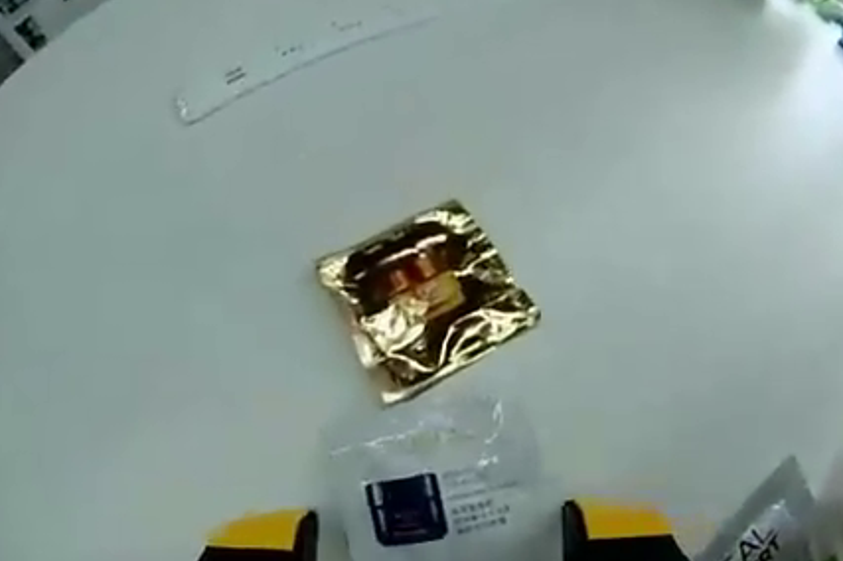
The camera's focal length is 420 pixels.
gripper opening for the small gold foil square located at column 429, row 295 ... 6.2 centimeters.
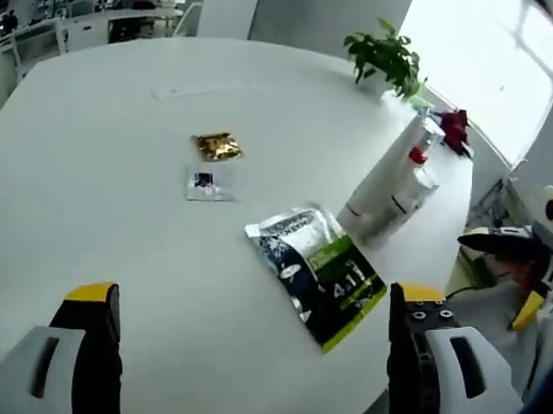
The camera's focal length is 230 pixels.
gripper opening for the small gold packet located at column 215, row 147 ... 6.1 centimeters.
